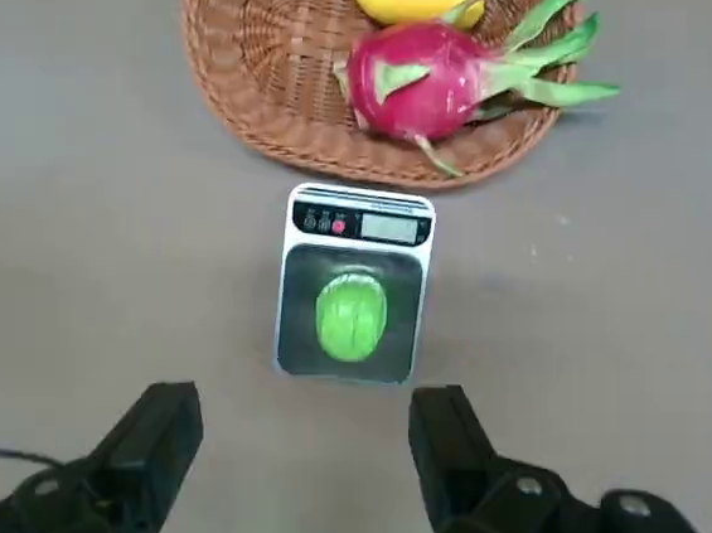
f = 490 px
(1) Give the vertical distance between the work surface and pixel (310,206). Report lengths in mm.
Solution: approx. 18 mm
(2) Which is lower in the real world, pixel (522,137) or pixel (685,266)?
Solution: pixel (685,266)
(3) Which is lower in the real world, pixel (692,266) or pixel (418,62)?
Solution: pixel (692,266)
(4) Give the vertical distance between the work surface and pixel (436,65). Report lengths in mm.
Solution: approx. 120 mm
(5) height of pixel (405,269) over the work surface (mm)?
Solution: approx. 23 mm
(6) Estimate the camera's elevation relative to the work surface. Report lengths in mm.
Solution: approx. 504 mm
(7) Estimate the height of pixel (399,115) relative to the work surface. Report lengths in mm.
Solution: approx. 103 mm
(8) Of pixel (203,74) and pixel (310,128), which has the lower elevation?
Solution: pixel (310,128)
